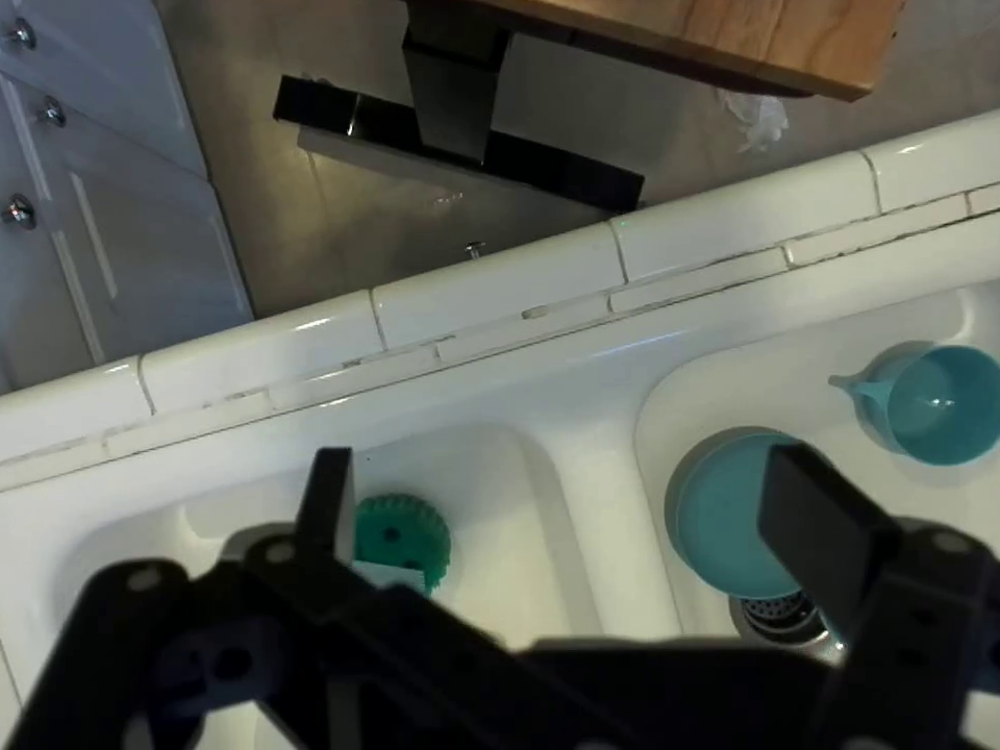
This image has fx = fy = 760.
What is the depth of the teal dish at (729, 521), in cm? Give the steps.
Physical span ≈ 14.8 cm
Opposite edges: (730, 428), (731, 595)
Apparent span = √((731 − 730)² + (595 − 428)²) = 167 px
Distance from the camera = focal length × physical span ÷ apparent span = 760 × 14.8 ÷ 167 = 67.4 cm
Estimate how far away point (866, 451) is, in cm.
67.4
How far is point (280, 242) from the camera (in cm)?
137.7
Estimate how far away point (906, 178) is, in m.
0.466
